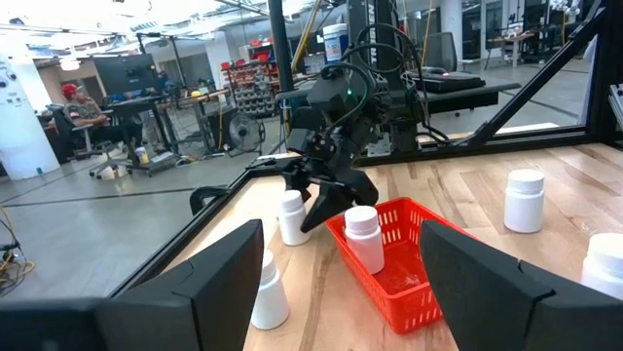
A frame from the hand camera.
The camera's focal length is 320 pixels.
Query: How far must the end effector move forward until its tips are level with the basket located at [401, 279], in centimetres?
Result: Roughly 18.7 cm
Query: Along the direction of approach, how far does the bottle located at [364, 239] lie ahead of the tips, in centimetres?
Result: Roughly 19.9 cm
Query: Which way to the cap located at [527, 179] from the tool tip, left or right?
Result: Right
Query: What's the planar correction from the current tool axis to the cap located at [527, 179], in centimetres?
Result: 23.4 cm right; 6.9 cm down
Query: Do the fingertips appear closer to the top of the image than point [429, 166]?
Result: No
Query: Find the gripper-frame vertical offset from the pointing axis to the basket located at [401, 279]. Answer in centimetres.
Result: 16.4 cm down
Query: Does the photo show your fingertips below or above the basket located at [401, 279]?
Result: Above
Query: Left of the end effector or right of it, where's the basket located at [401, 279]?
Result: Right
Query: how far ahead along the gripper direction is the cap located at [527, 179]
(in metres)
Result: Roughly 0.243 m
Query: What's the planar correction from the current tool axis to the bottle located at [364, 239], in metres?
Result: 0.043 m right; 0.121 m down
